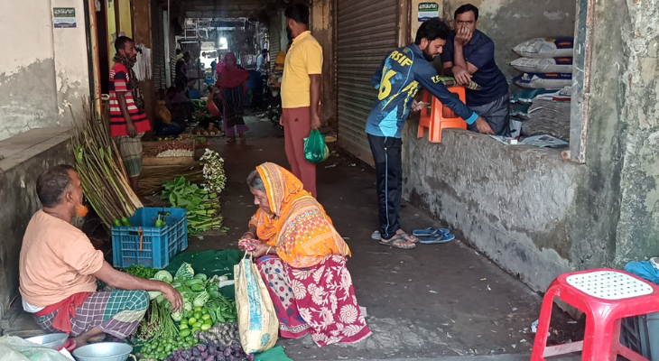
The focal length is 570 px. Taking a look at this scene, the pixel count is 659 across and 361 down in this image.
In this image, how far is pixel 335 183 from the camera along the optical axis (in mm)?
7688

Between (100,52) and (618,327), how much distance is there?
6413mm

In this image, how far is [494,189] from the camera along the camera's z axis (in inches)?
177

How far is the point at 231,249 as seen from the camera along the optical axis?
4.91 metres

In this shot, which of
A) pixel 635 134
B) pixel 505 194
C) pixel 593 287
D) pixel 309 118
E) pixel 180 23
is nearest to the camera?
pixel 593 287

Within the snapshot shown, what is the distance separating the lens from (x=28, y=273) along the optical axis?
3029 mm

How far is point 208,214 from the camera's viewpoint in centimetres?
567

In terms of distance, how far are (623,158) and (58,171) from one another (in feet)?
9.99

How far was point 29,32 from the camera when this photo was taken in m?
5.32

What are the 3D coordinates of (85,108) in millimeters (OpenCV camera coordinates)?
(-2228, -655, 5199)

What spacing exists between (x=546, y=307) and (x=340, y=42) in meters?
7.30

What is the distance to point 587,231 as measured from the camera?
338 centimetres

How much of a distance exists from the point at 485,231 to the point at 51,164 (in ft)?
11.2

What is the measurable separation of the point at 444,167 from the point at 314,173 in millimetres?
1333

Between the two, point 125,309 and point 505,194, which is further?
point 505,194

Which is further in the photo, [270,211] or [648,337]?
[270,211]

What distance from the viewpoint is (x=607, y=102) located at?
10.5 ft

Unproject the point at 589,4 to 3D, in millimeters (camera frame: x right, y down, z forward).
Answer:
(1468, -994, 3211)

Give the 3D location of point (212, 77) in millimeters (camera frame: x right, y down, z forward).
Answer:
(-6264, -5538, 30531)

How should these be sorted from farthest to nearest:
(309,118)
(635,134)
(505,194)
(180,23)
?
(180,23) → (309,118) → (505,194) → (635,134)

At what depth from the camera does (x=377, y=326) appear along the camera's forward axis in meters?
3.51

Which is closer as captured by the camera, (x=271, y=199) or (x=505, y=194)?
(x=271, y=199)

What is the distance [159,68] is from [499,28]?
9711mm
